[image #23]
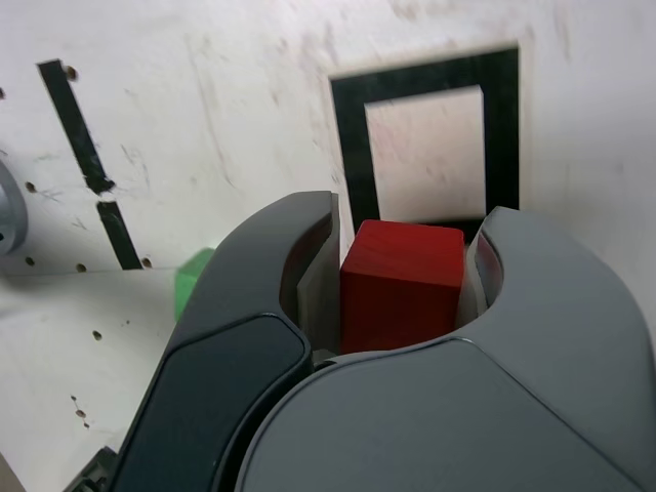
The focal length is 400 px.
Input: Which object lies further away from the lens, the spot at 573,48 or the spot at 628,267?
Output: The spot at 628,267.
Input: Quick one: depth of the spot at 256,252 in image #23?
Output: Around 0.093 m.
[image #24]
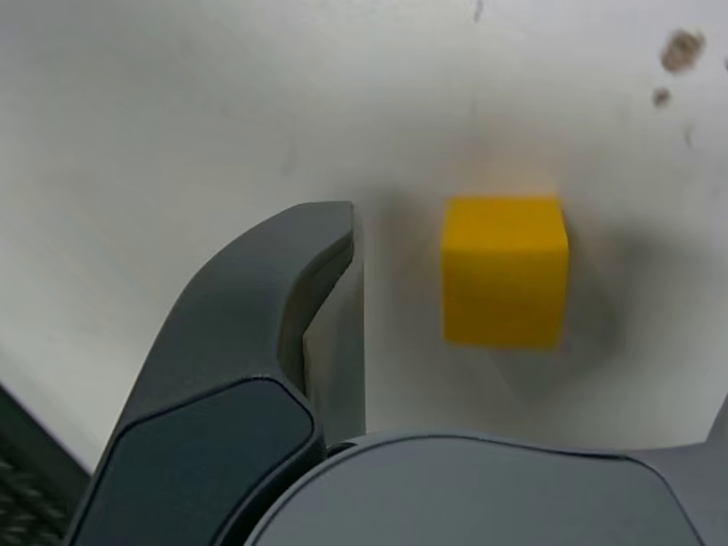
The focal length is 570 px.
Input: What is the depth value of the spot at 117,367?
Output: Around 0.302 m.
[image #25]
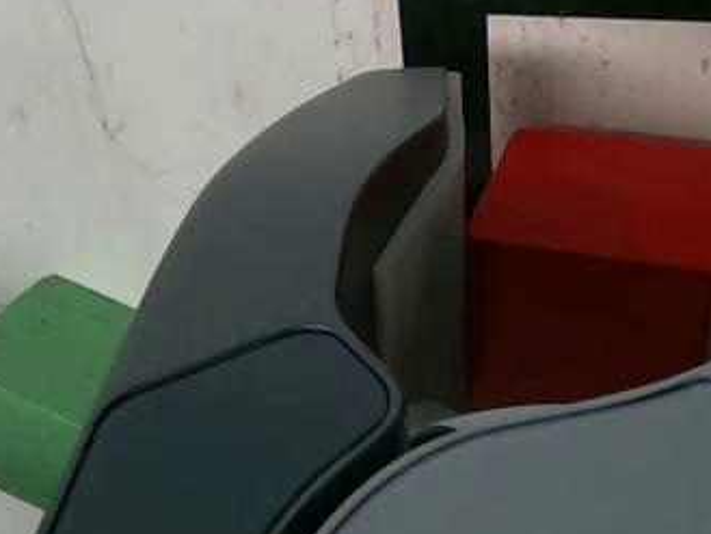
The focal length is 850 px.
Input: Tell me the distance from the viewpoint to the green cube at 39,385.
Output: Around 0.213 m.
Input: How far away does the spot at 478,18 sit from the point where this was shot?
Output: Around 0.159 m.
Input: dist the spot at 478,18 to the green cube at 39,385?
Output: Around 0.136 m.
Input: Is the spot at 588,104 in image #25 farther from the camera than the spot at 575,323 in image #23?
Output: Yes.
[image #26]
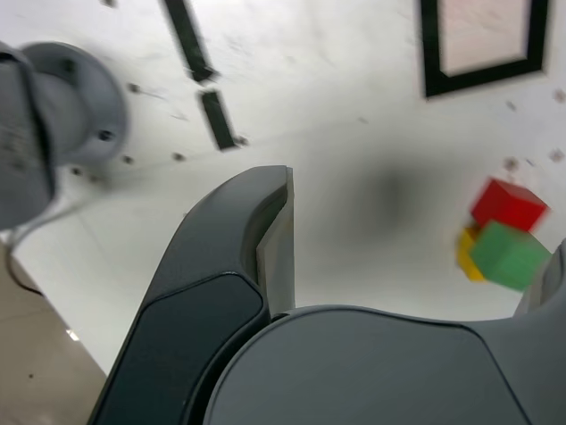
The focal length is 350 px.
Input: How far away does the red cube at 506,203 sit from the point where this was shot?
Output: Around 0.308 m.
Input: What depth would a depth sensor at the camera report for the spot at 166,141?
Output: Around 0.323 m.
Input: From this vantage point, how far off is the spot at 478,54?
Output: Around 0.272 m.
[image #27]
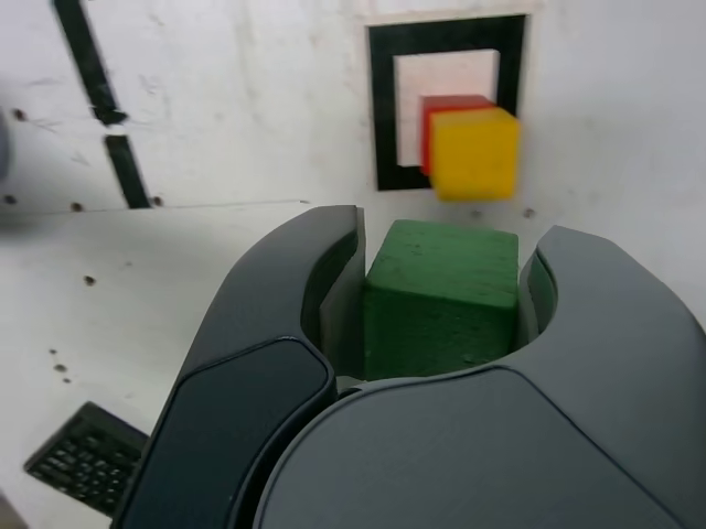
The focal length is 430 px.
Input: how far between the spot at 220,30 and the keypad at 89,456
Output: Around 0.431 m.
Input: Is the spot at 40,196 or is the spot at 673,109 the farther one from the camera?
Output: The spot at 40,196.
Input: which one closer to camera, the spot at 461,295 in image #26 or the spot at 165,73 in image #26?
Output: The spot at 165,73 in image #26.
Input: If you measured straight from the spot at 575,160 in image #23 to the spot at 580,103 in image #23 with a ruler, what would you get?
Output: Around 0.028 m.
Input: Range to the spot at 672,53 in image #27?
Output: Around 0.258 m.
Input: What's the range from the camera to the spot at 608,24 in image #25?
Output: Around 0.151 m.
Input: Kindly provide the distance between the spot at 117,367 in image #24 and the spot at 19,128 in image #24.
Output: Around 0.132 m.
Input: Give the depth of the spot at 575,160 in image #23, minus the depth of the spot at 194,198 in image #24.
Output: -0.035 m.
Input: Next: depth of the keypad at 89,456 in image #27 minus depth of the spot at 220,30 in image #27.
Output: Around 0.177 m.
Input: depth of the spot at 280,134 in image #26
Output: Around 0.313 m.
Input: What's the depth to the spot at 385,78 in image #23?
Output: Around 0.212 m.
